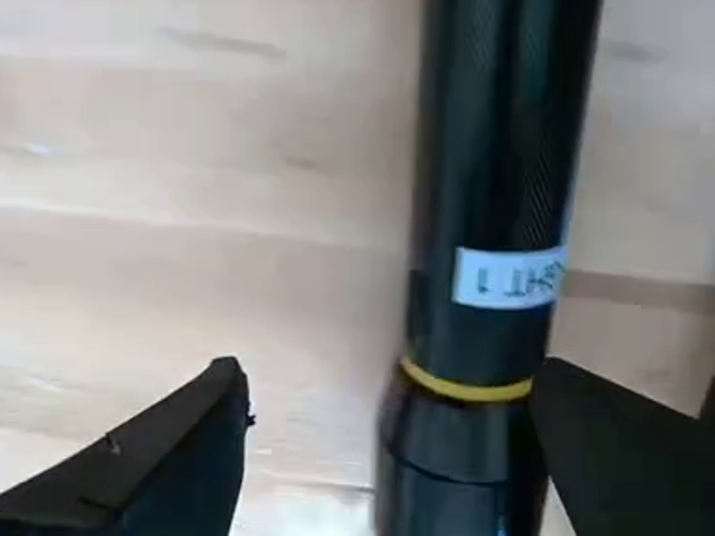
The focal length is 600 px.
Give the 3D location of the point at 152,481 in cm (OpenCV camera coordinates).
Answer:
(-2.1, 2.2, 6.1)

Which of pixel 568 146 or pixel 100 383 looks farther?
pixel 100 383

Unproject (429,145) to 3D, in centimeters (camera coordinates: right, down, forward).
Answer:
(1.6, -2.7, 13.3)

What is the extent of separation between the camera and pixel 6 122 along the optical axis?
6.31 inches

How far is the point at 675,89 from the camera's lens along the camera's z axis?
0.148m

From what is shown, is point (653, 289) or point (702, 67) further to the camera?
point (653, 289)

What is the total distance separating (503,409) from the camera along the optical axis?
5.61 inches

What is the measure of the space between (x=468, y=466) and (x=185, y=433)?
9.1 cm

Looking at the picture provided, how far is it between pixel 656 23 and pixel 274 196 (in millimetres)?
102

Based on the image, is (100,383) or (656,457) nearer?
(656,457)

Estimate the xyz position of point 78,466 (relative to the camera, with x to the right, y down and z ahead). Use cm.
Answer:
(-3.1, 2.2, 6.4)

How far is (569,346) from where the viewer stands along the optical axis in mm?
174

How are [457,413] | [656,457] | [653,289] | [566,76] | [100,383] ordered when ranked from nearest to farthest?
[656,457]
[566,76]
[457,413]
[653,289]
[100,383]

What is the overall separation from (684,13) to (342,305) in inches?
4.37

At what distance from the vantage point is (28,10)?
0.486 feet

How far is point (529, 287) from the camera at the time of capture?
0.440 feet

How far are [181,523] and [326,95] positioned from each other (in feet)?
0.368

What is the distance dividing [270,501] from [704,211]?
16.2 centimetres

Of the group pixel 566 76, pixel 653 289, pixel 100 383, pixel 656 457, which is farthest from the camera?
pixel 100 383

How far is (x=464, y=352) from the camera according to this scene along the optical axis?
13.9 cm

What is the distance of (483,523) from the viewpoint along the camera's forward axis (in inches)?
5.87

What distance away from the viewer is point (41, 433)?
0.669 feet

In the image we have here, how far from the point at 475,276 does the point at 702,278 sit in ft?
0.244
